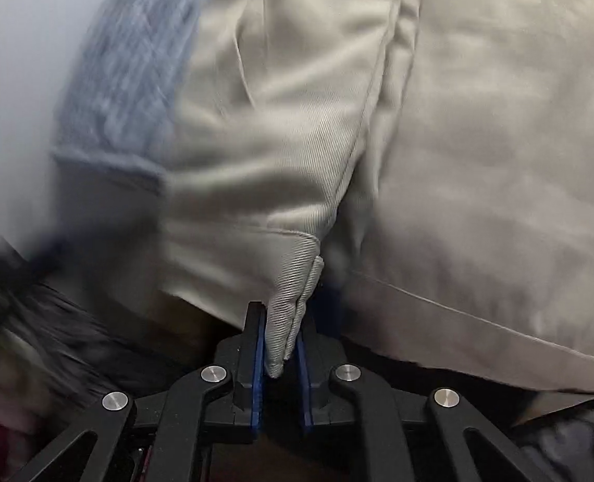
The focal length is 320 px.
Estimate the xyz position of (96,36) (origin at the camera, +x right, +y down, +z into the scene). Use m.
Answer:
(-0.289, -0.303, 0.334)

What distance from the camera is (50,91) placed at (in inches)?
14.06

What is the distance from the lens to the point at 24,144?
0.355 meters

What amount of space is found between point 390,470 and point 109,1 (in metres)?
0.572

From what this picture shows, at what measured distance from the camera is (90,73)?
0.333m

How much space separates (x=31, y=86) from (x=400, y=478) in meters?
0.579

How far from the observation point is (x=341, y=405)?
72 millimetres

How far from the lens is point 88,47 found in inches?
13.61

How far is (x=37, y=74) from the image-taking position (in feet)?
1.060

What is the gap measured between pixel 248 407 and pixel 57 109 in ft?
1.796

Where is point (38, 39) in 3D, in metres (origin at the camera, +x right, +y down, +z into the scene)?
(-0.384, -0.305, 0.293)

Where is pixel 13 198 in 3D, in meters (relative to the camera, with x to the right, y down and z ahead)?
(-0.454, -0.066, 0.366)

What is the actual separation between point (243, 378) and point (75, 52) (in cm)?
55.7

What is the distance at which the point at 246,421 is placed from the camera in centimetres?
6.7

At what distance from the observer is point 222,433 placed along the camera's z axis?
0.066m

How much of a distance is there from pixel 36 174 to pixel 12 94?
0.473ft

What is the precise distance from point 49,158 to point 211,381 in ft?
1.743

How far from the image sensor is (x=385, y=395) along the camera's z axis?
6.9 centimetres
